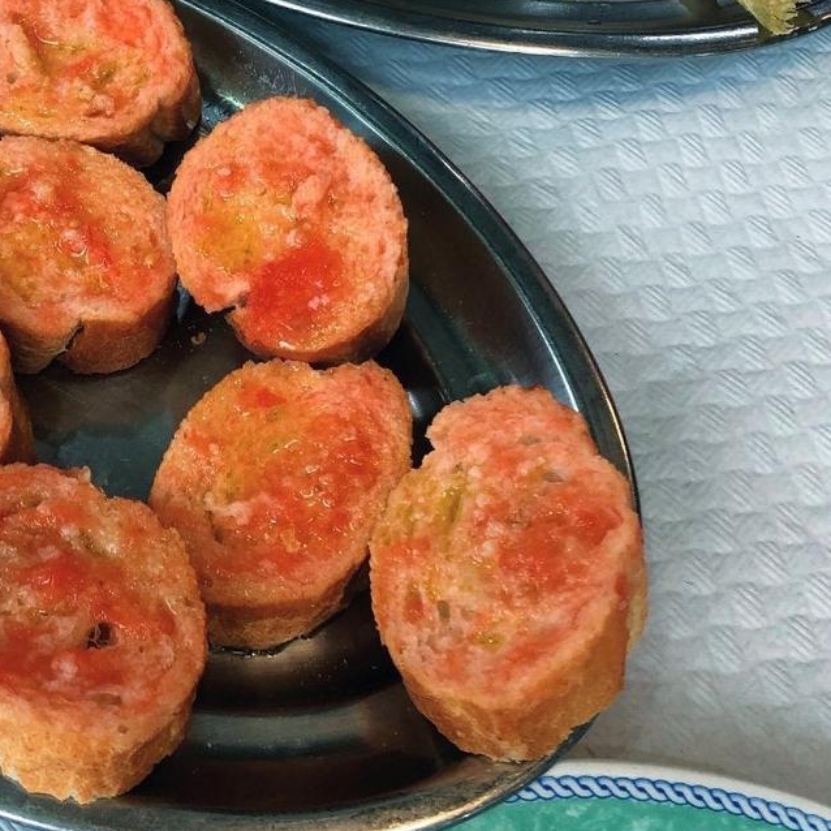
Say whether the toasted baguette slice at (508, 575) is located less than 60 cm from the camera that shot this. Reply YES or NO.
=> YES
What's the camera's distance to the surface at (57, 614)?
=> 36.3 cm
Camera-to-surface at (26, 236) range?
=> 41.0 cm
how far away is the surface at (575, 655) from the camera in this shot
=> 35.9 cm
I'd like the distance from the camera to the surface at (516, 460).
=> 38.2 cm
